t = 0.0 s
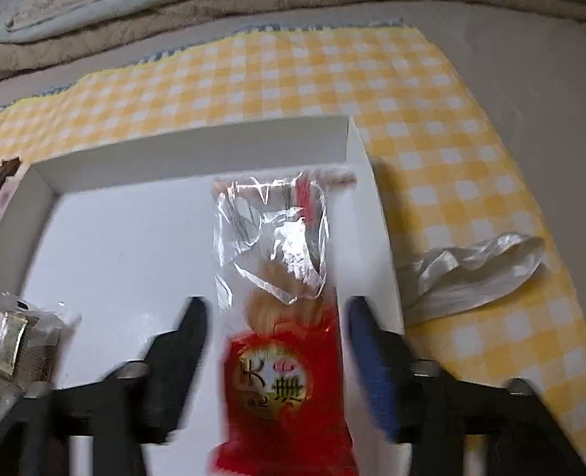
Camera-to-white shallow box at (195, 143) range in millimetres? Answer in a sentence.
The estimated depth of the white shallow box at (195, 143) from the camera is 269 mm.

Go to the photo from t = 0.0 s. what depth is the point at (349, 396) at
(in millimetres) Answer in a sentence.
The camera depth at the point at (349, 396) is 183 mm.

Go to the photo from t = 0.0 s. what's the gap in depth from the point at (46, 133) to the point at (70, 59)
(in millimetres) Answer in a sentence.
The additional distance from the camera to the point at (70, 59), beyond the point at (46, 133), is 187 mm.

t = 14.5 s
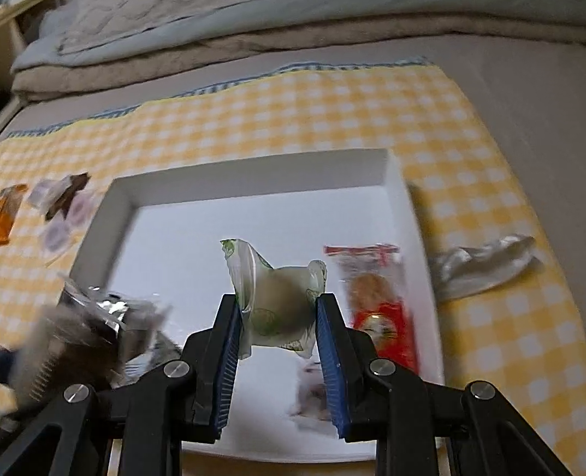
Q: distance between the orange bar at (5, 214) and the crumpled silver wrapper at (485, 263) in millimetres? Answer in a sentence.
The actual distance between the orange bar at (5, 214) and the crumpled silver wrapper at (485, 263) is close to 677 mm.

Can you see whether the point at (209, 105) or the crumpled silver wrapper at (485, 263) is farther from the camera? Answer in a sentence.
Seen from the camera, of the point at (209, 105) and the crumpled silver wrapper at (485, 263) the further one is the point at (209, 105).

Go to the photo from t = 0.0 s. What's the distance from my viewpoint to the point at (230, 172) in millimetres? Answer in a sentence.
The camera is separated from the point at (230, 172) by 290 mm.

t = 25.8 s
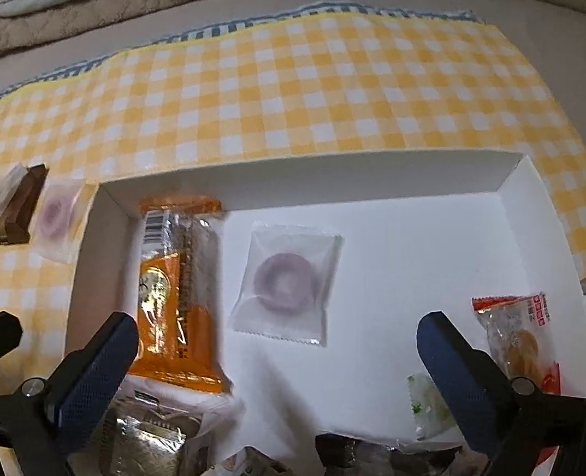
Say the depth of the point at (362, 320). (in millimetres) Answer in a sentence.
The depth of the point at (362, 320) is 214 mm.

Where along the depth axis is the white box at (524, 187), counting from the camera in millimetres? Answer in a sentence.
In this image, the depth of the white box at (524, 187) is roughly 218 mm.

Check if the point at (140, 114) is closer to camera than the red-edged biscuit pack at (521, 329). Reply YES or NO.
NO

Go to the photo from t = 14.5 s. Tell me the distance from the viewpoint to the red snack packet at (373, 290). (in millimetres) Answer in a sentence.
The range from the camera to the red snack packet at (373, 290) is 263 mm.

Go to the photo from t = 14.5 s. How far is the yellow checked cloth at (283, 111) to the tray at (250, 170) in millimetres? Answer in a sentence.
The segment joining the yellow checked cloth at (283, 111) and the tray at (250, 170) has a length of 161 mm.

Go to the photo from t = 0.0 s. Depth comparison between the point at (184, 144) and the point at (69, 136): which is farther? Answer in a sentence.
When the point at (184, 144) and the point at (69, 136) are compared by camera distance, the farther is the point at (69, 136).

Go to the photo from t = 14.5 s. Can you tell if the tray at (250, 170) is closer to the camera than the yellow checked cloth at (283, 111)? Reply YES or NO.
YES

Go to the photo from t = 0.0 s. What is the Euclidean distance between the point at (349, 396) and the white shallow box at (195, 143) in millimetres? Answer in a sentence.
The straight-line distance between the point at (349, 396) and the white shallow box at (195, 143) is 225 mm.

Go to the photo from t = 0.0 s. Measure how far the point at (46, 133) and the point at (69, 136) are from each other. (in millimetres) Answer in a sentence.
The estimated distance from the point at (69, 136) to the point at (46, 133) is 65 mm.

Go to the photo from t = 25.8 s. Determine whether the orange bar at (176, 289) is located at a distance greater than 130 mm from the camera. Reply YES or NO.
YES

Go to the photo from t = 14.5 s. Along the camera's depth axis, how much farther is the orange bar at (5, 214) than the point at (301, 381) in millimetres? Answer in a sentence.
The range offset of the orange bar at (5, 214) beyond the point at (301, 381) is 183 mm.

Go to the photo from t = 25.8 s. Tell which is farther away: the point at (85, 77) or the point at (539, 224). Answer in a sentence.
Of the point at (85, 77) and the point at (539, 224), the camera is farther from the point at (85, 77).

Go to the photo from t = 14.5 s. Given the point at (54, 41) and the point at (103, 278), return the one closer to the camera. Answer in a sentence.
The nearer to the camera, of the point at (54, 41) and the point at (103, 278), is the point at (103, 278).

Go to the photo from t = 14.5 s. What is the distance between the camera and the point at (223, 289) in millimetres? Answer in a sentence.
Along the camera's viewing axis, the point at (223, 289) is 314 mm out.

